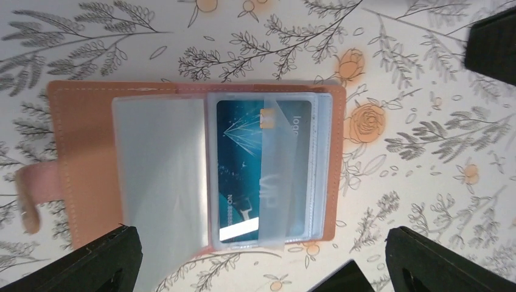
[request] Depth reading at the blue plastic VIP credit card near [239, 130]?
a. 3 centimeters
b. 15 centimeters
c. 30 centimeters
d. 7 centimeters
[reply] b
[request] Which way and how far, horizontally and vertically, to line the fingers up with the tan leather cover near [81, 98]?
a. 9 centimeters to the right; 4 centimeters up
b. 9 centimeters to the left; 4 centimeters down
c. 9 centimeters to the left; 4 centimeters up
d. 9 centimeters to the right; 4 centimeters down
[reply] c
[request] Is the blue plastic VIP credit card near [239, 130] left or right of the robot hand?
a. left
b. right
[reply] a
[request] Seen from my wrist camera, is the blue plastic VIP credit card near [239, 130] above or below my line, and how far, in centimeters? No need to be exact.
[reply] 2 centimeters up
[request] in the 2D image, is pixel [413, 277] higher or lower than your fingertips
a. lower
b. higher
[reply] a
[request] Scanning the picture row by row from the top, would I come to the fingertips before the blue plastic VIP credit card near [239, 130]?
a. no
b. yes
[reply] a
